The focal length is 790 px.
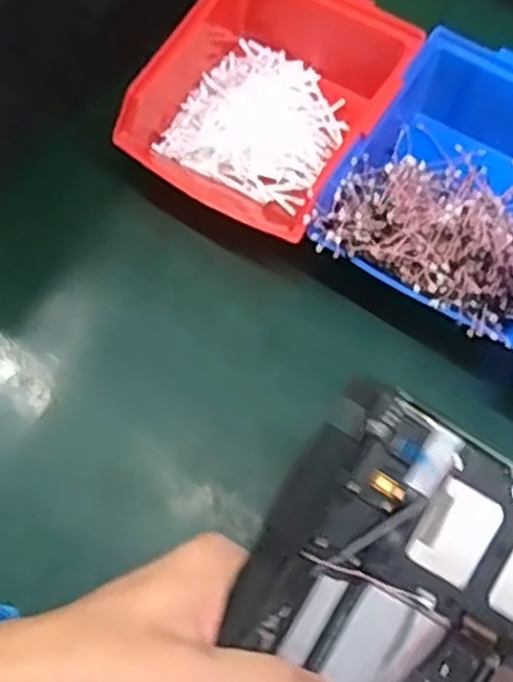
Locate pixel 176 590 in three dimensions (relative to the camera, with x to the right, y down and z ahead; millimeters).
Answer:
(-28, 87, 277)

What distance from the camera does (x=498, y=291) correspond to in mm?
402

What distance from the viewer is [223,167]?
449 mm

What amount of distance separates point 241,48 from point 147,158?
0.347 ft

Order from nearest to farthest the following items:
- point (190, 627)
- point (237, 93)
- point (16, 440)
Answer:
point (190, 627) → point (16, 440) → point (237, 93)

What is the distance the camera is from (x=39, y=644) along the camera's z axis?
0.272m

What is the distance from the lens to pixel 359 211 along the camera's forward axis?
40.4cm

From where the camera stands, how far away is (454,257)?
0.404m

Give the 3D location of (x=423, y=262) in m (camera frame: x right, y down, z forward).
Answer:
(0.083, -0.040, 0.403)

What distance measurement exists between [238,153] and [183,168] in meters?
0.035

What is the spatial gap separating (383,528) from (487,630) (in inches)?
2.23

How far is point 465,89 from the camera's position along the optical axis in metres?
0.446

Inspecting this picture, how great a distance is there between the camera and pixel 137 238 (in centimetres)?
44.6

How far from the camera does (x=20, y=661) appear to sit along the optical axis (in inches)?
10.60

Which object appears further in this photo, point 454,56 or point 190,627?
point 454,56

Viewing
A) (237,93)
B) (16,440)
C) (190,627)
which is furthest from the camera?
(237,93)

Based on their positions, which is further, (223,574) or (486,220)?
(486,220)

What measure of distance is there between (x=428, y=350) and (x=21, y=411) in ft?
0.727

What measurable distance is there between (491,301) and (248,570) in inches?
7.66

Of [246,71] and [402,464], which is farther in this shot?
[246,71]

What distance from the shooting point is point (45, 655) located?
269mm

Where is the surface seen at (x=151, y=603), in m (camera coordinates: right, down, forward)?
(-0.036, 0.091, 0.273)

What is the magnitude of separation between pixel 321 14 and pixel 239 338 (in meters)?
0.206
